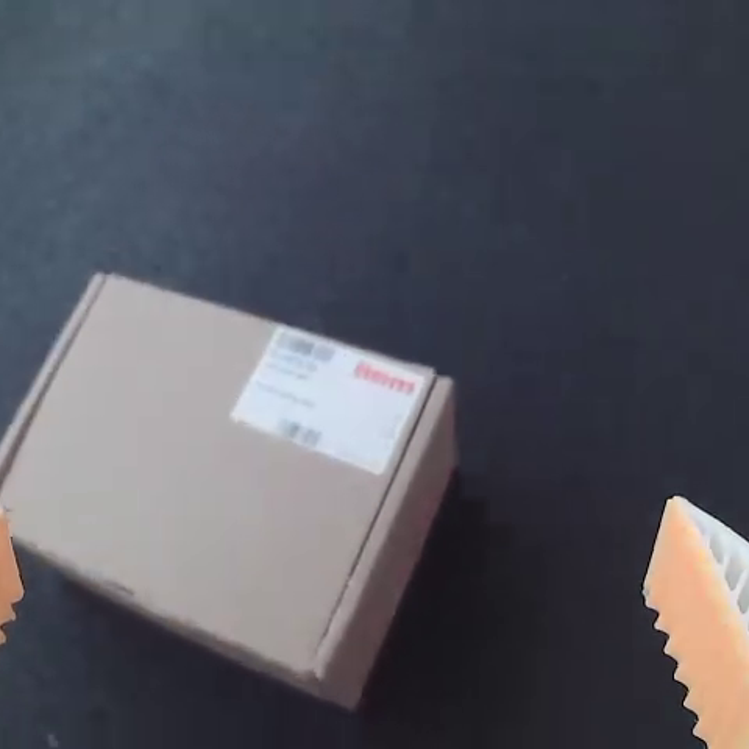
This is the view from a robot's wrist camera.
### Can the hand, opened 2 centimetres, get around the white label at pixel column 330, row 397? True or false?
False.

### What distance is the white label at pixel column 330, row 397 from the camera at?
34.2 centimetres.

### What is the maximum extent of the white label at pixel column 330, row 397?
6.6 centimetres.

